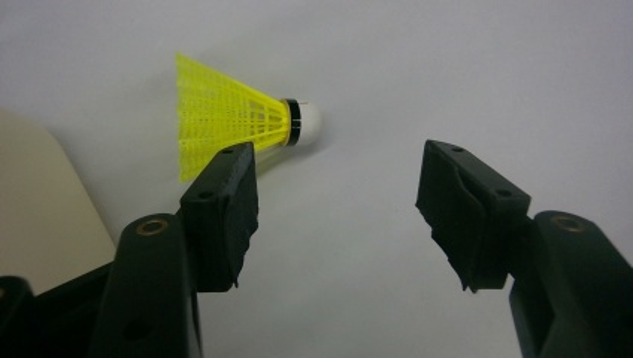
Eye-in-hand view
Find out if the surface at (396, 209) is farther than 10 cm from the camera yes
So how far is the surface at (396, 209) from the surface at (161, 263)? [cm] around 16.5 cm
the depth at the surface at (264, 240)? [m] around 0.196 m
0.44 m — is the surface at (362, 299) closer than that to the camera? yes
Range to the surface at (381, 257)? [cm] around 20.3 cm
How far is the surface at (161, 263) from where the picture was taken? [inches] around 2.5 in
